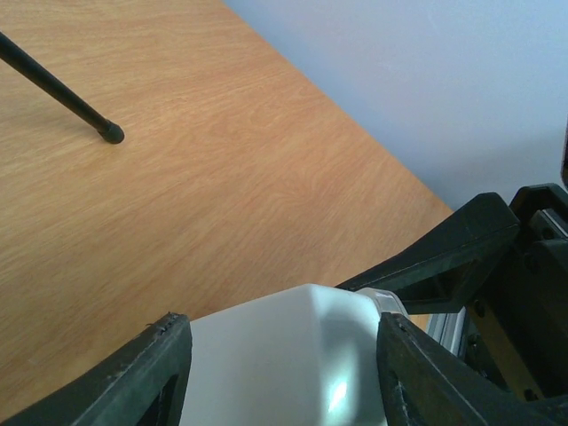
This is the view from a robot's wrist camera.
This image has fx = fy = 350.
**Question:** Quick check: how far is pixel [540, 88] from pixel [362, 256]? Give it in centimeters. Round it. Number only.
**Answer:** 36

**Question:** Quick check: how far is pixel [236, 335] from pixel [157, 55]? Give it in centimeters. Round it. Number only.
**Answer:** 44

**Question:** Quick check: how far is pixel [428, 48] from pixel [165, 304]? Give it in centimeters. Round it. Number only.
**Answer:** 53

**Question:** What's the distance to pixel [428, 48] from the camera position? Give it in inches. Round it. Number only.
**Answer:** 21

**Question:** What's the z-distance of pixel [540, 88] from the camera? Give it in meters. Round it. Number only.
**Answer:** 0.49

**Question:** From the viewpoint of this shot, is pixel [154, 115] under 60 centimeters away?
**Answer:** Yes.

